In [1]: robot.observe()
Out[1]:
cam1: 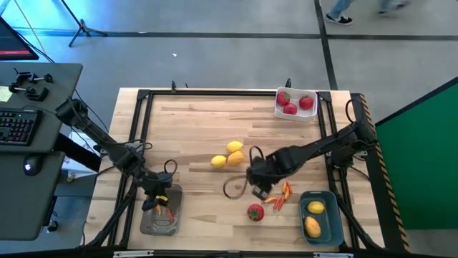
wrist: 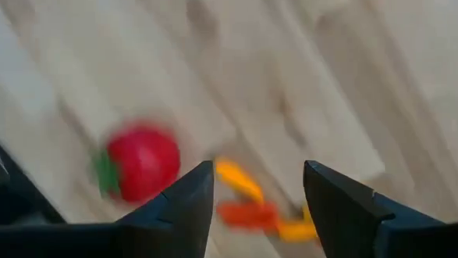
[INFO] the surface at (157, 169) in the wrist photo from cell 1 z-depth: 19.1 cm
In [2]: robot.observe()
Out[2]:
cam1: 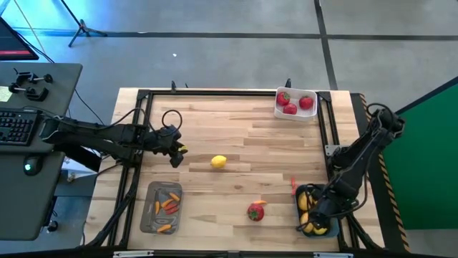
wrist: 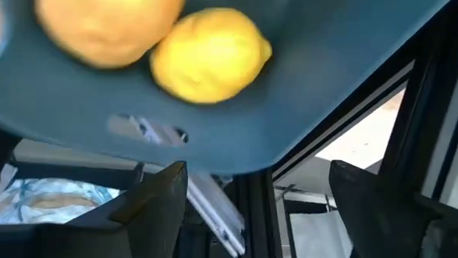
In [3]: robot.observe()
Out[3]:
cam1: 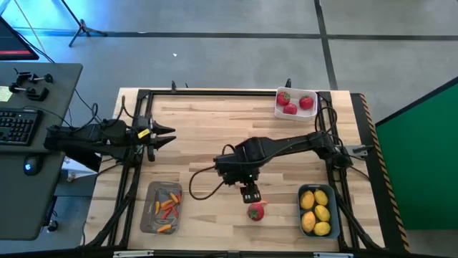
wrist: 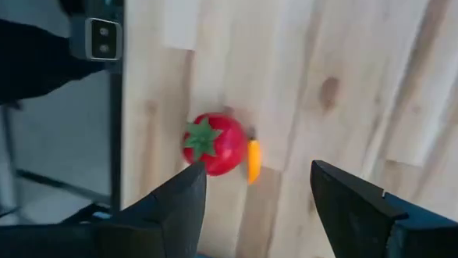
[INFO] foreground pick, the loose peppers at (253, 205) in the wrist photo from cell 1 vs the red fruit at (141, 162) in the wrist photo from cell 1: the red fruit
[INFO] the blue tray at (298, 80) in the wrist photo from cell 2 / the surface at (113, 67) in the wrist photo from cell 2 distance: 10.2 cm
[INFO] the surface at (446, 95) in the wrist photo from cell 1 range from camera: 19.7 cm
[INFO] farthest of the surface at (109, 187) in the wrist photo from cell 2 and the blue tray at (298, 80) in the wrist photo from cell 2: the surface at (109, 187) in the wrist photo from cell 2
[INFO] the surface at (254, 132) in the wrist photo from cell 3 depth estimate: 29.6 cm
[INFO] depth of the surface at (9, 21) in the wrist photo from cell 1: 23.8 cm
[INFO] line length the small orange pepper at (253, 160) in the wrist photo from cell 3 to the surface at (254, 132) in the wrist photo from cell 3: 3.3 cm
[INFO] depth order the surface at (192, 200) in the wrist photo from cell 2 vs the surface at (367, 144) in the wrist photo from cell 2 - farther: the surface at (367, 144) in the wrist photo from cell 2
